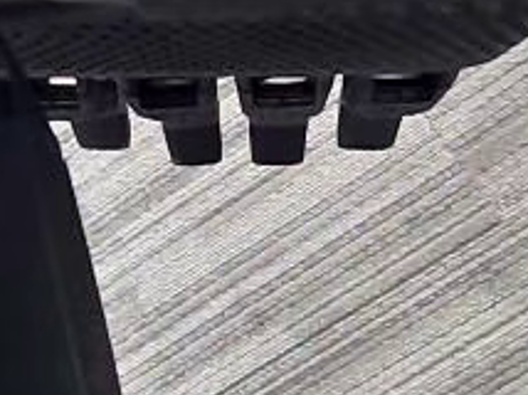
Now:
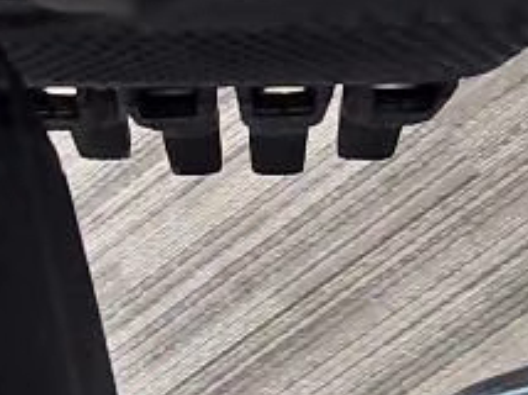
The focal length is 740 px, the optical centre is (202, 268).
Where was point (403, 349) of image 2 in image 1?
[412, 394]
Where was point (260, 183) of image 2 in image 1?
[278, 218]
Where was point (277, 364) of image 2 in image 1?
out of view
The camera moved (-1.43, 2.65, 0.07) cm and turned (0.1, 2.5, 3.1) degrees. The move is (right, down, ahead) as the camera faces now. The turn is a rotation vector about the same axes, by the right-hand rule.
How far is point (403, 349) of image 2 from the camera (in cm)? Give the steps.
In image 1: (412, 394)
Lens distortion: small
With the camera's turn undone = (412, 394) rotated by (-0.1, -2.5, -3.1) degrees = (384, 383)
Shift in y = 383 − 349 = 34 px
Pixels from centre = 383 − 268 = 115 px
Depth = (focal length × move down − pixels from centre × move ahead) ÷ shift = (740 × 2.65 − 115 × 0.07) ÷ 34 = (1961 − 8.05) ÷ 34 = 1952.95 ÷ 34 = 57.4 cm
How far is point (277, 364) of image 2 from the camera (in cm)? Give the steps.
In image 1: out of view, so can't triangulate
Depth ≈ 59.8 cm
